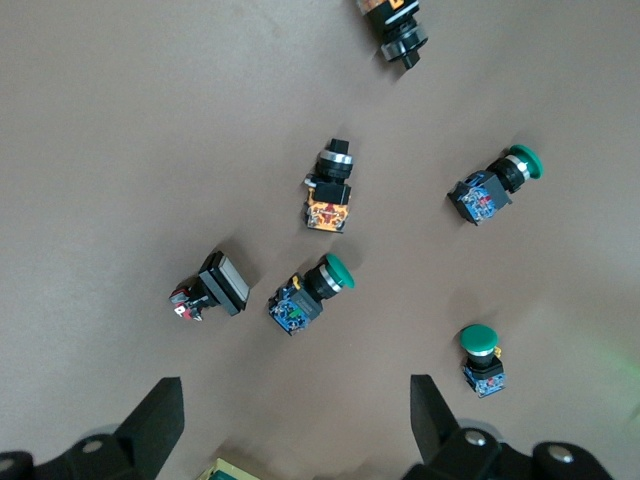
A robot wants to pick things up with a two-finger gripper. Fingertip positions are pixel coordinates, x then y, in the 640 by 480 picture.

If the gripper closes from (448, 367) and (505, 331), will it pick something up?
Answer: Yes

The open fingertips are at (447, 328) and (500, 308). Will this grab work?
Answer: No

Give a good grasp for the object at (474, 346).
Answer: [[454, 364], [505, 344]]

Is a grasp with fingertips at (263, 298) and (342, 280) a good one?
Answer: No

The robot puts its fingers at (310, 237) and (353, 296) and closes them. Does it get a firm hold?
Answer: Yes

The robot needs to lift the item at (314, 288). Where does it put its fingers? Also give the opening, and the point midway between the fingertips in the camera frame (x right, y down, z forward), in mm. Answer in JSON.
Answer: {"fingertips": [[287, 266], [326, 306]], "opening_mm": 59, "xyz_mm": [-14, 43, 369]}

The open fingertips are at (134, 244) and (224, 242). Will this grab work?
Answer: No

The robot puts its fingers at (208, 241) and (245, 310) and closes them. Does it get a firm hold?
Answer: Yes

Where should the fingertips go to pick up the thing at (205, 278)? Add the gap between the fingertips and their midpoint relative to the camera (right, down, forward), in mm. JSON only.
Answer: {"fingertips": [[186, 246], [242, 319]], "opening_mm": 87, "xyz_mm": [-96, 39, 350]}

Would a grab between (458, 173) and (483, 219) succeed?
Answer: Yes

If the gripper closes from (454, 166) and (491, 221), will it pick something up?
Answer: Yes

